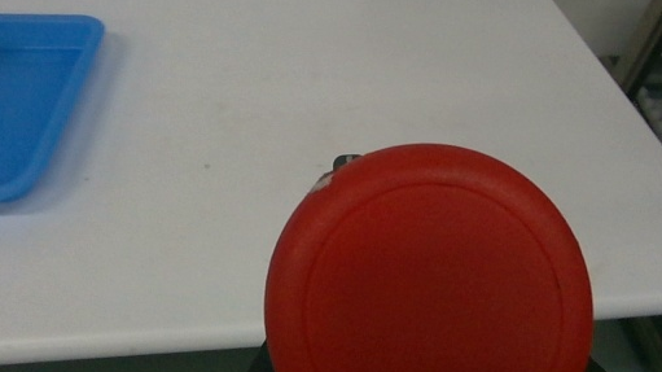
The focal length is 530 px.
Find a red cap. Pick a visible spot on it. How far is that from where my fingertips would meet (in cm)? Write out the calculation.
Where the fingertips would meet: pixel (402, 274), depth ≈ 10.0 cm
Red cap: pixel (430, 315), depth ≈ 6.4 cm
Ahead = object depth − fingertip depth = 6.4 − 10.0 = -3.6 cm
Right of the fingertips ≈ 0.0 cm
Down from the fingertips ≈ -0.3 cm
Total distance = √(ahead² + right² + down²) = √((-3.6)² + 0.0² + (-0.3)²) = 3.6 cm
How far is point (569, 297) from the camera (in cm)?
6.3
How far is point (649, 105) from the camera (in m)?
1.255
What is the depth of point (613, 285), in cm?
41.8
